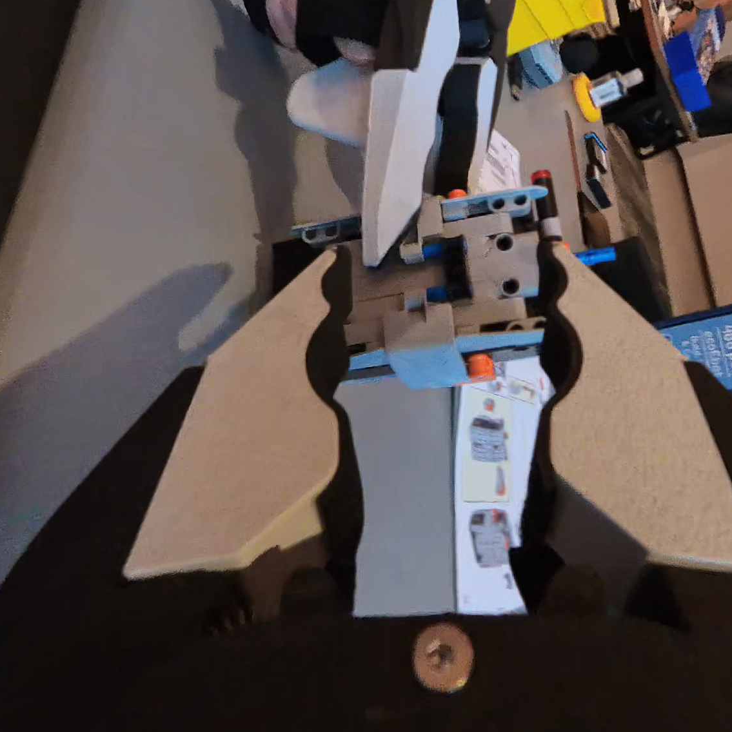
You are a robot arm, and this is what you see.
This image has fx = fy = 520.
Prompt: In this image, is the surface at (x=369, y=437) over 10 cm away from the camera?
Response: Yes

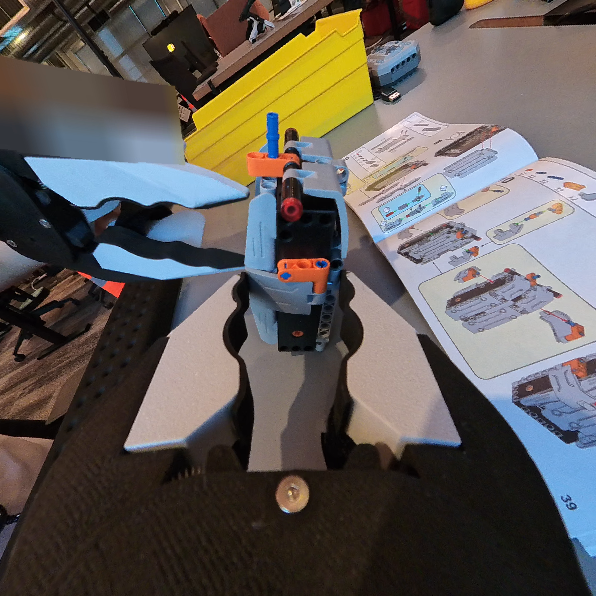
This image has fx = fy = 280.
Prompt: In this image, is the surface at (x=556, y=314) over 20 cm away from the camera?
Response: No

